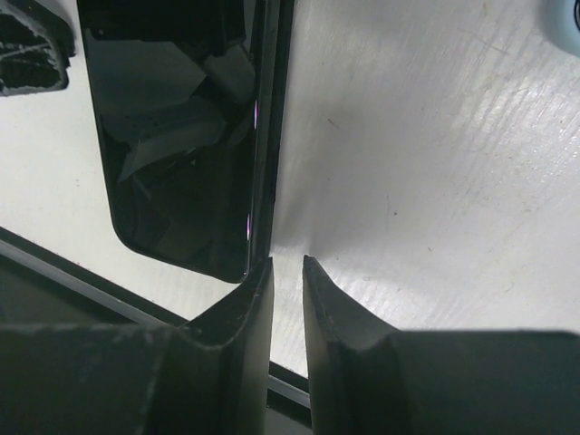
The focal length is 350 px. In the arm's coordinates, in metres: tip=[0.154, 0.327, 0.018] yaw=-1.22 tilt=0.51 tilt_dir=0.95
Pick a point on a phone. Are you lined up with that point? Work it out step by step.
Phone: pixel (195, 172)
Where the gripper would land: (293, 253)
Error right in the image ≈ -0.038 m
Error up in the image ≈ 0.037 m
Image right, in the arm's axes = (cos(yaw), sin(yaw)) = (cos(-1.22), sin(-1.22)) = (0.344, -0.939)
Image up, in the arm's axes = (-sin(yaw), cos(yaw)) = (0.939, 0.344)
Move = error right × image right + error up × image up = -0.038 × (0.344, -0.939) + 0.037 × (0.939, 0.344) = (0.022, 0.048) m
Target = tip + move = (0.154, 0.327) + (0.022, 0.048) = (0.176, 0.375) m
Length of the move = √(0.022² + 0.048²) = 0.053 m
Lined up (within 0.02 m)? 0.053 ≥ 0.02, so no
